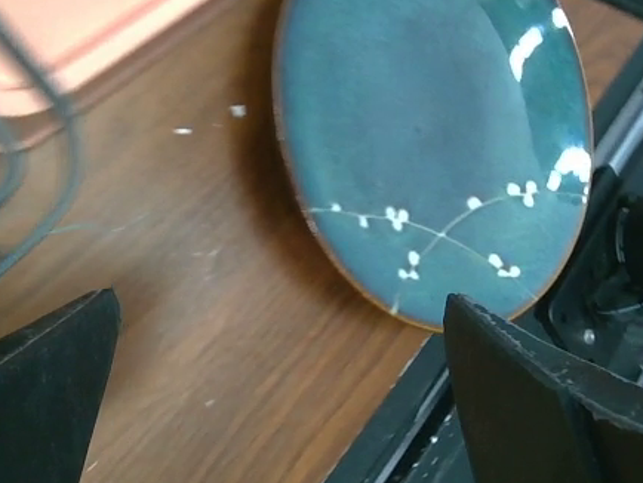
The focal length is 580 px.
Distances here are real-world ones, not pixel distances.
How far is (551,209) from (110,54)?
25.2 cm

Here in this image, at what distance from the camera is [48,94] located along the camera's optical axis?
170 millimetres

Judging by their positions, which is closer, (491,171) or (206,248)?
(206,248)

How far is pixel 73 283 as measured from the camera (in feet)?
0.686

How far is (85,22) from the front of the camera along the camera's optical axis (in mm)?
194

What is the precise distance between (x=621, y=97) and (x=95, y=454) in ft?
1.339

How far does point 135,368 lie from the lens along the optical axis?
22.2 cm

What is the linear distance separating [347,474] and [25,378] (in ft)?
0.681

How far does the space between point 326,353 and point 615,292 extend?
220 mm

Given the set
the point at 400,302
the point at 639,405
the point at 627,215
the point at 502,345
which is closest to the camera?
the point at 639,405

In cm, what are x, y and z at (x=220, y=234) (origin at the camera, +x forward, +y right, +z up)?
(24.1, -4.3, 0.3)

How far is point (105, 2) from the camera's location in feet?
0.650

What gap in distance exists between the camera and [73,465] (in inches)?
4.78

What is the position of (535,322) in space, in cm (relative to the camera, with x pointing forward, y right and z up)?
(35.1, 12.8, -4.8)

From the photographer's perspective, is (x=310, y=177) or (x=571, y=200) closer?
(x=310, y=177)

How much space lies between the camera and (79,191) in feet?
0.689

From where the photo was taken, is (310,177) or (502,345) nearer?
(502,345)

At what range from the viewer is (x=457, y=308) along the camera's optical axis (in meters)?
0.137

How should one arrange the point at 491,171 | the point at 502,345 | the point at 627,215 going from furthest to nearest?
1. the point at 627,215
2. the point at 491,171
3. the point at 502,345

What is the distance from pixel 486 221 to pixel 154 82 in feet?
0.615

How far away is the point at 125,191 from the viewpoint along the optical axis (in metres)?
0.219

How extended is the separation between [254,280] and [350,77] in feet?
0.335

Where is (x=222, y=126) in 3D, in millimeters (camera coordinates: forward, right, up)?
(243, -42, 49)
